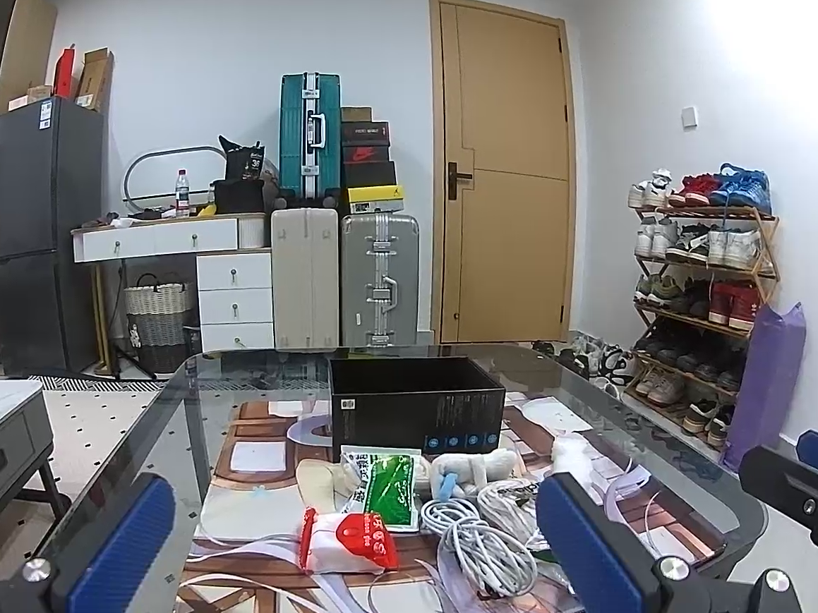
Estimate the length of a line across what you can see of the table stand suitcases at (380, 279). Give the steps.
Actual span ≈ 34.8 cm
Edge pixels: (340, 279), (418, 279)
Apparent span = 418 − 340 = 78 px
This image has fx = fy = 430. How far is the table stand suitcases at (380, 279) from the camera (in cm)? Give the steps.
Depth = focal length × actual span ÷ apparent span = 430 × 34.8 ÷ 78 = 191.8 cm
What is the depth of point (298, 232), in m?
1.82
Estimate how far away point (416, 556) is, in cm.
29.0
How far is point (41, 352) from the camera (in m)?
1.82
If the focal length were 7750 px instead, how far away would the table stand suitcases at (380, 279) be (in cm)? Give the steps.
Depth = focal length × actual span ÷ apparent span = 7750 × 34.8 ÷ 78 = 3457.7 cm
